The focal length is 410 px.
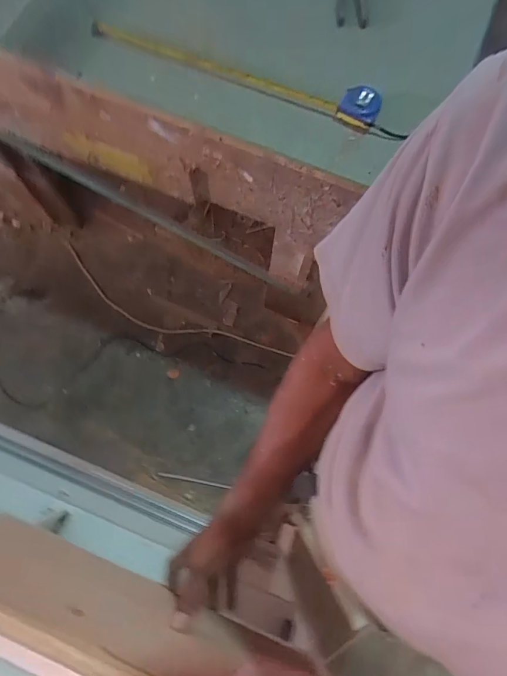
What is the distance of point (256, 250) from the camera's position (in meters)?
1.594

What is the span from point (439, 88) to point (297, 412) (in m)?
0.858

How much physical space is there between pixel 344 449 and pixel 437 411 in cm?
14.7

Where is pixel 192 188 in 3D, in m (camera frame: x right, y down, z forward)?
(-0.137, -0.335, 0.910)

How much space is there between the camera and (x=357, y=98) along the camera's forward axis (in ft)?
2.311

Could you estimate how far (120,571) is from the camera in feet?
1.762

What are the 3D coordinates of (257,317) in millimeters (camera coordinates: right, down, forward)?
(15, -80, 1558)

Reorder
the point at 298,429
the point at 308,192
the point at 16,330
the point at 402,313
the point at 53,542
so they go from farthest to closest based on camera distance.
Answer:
the point at 16,330 → the point at 308,192 → the point at 53,542 → the point at 298,429 → the point at 402,313

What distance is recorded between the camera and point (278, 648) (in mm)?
542

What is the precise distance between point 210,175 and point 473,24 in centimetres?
62.3

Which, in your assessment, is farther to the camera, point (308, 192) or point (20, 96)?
point (20, 96)

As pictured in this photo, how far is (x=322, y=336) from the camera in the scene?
0.418m

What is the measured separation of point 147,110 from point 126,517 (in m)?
1.046

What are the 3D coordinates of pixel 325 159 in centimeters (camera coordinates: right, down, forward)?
(16.3, -40.3, 91.9)

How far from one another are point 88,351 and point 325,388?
1.286 metres

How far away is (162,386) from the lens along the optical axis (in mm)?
1437

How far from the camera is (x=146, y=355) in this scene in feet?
4.786

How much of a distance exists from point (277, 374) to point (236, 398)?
0.556 ft

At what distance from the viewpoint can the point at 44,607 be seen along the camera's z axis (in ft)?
1.221

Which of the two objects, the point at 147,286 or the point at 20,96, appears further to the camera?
the point at 147,286

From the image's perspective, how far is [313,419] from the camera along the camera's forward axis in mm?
443

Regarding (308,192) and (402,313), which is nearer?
(402,313)

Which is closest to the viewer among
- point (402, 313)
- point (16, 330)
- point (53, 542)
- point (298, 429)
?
point (402, 313)
